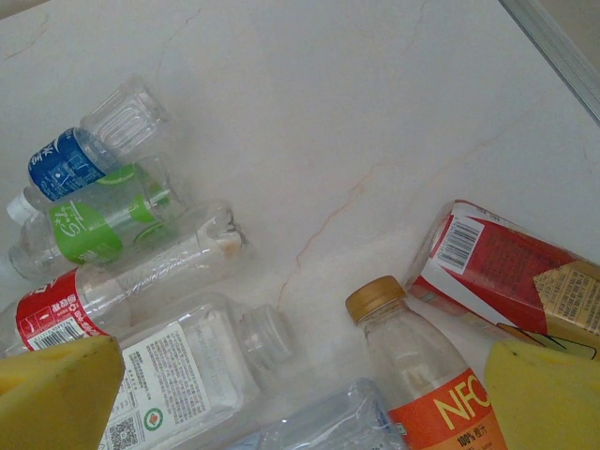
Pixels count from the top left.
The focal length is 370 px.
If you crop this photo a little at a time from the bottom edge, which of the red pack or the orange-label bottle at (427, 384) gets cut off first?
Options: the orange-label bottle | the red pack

the orange-label bottle

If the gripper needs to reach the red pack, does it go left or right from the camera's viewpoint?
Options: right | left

right

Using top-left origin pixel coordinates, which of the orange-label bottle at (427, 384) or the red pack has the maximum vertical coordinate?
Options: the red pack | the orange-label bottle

the orange-label bottle

